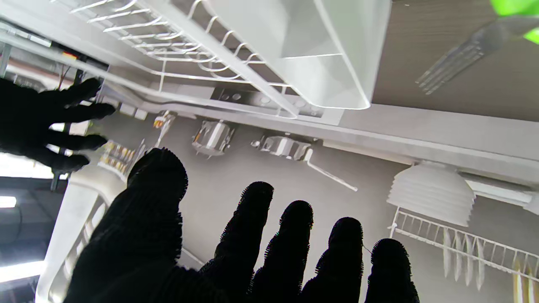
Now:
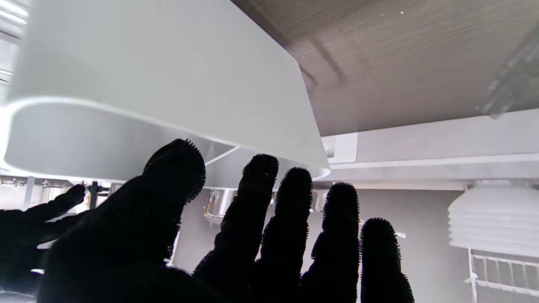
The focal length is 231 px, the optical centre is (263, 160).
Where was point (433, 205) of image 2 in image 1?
[384, 172]
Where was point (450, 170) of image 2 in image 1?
[407, 148]
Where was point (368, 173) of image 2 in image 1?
[345, 137]
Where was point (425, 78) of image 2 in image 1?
[412, 65]
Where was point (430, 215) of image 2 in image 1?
[380, 178]
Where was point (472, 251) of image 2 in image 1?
[400, 208]
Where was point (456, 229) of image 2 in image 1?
[395, 192]
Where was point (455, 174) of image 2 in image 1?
[409, 152]
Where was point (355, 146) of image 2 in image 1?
[341, 113]
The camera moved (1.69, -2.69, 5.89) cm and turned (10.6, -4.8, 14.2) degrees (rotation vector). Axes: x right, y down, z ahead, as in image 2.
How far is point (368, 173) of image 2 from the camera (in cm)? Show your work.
In image 1: (345, 137)
Lens distortion: small
Without the rotation = (345, 137) rotated by (-10.6, 4.8, -14.2) degrees = (363, 157)
Parallax in y = 157 - 173 = -16 px
Pixels from centre = 157 - 160 = -3 px
Depth = (focal length × move down - pixels from centre × move ahead) / parallax = (231 × (-2.69) - (-3) × 5.89) / (-16) = (-621.39 - (-17.67)) / (-16) = -603.72 / (-16) = 37.7 cm
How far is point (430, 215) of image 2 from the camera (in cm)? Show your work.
In image 1: (380, 178)
Lens distortion: small
Without the rotation = (380, 178) rotated by (-10.6, 4.8, -14.2) degrees = (414, 189)
Parallax in y = 189 - 215 = -26 px
Pixels from centre = 189 - 160 = 29 px
Depth = (focal length × move down - pixels from centre × move ahead) / parallax = (231 × (-2.69) - 29 × 5.89) / (-26) = (-621.39 - 170.81) / (-26) = -792.2 / (-26) = 30.5 cm
